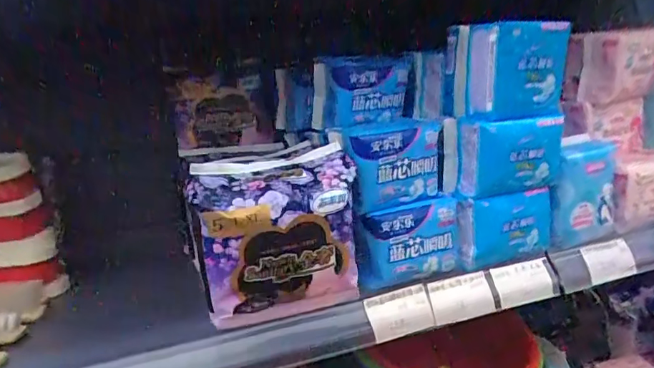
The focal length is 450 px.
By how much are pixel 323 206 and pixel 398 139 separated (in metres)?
0.119

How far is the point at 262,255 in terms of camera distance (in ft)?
1.292

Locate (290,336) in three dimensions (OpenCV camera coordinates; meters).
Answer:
(-0.035, 0.146, 0.432)

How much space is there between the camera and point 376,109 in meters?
0.553

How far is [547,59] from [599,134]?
0.651ft

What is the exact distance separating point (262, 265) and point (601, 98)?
48.8 cm

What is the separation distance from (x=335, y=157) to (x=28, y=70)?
31.1 cm

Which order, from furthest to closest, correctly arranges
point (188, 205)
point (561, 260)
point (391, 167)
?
point (561, 260), point (391, 167), point (188, 205)

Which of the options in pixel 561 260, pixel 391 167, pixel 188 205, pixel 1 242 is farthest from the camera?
pixel 1 242

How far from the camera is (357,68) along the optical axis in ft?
1.680

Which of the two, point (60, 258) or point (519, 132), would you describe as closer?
point (519, 132)

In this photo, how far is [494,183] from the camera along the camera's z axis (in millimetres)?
479

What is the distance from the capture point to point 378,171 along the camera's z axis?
1.479 ft

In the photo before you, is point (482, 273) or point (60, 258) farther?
point (60, 258)

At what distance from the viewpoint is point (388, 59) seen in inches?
21.64

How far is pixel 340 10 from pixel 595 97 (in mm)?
393

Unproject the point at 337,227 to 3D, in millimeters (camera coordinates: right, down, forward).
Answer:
(10, 40, 417)

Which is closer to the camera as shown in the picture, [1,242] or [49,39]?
[49,39]

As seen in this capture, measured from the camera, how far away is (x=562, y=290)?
0.510 metres

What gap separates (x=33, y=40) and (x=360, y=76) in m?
0.324

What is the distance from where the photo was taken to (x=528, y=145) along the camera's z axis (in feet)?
1.575

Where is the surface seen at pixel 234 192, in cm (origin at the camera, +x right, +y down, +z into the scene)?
(-8.1, 0.7, 39.4)

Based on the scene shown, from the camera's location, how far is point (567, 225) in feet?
1.747
